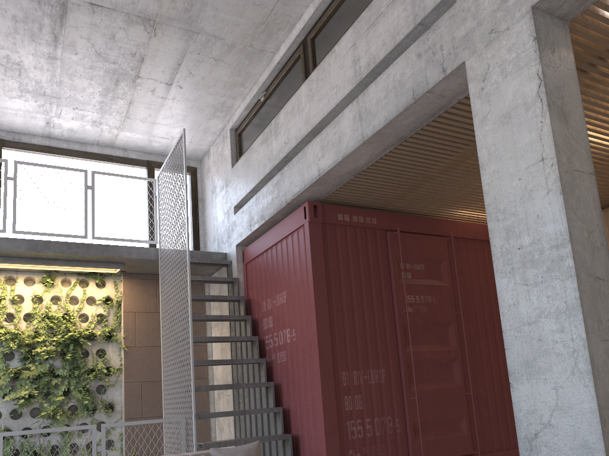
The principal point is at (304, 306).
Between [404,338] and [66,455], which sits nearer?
[404,338]

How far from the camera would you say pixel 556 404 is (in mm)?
2831

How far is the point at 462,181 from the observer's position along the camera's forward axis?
18.2 ft

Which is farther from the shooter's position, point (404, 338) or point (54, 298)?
point (54, 298)

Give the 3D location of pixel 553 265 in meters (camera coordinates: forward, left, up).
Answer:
(2.86, -1.37, 0.22)

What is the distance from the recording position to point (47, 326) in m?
7.08

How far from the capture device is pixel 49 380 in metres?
6.88

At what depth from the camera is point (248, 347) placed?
265 inches

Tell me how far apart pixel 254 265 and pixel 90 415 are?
10.1ft

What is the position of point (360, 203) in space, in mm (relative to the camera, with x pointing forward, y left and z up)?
(5953, -635, 1179)

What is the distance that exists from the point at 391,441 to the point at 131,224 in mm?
5077

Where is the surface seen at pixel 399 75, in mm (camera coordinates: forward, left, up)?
(4081, -742, 1813)

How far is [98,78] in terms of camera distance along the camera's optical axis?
634 centimetres

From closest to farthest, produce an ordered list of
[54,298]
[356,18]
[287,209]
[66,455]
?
1. [356,18]
2. [287,209]
3. [66,455]
4. [54,298]

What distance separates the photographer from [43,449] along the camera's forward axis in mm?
6829

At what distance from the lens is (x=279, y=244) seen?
624 centimetres

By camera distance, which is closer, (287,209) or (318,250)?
(318,250)

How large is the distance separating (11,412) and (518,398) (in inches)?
256

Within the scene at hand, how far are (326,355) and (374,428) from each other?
37.5 inches

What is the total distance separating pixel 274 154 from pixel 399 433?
11.5 feet

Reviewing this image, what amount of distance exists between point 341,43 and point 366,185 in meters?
1.37

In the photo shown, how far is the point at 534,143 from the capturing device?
9.79ft

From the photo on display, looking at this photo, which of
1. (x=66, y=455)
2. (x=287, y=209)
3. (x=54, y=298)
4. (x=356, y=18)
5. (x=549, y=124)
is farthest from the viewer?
(x=54, y=298)
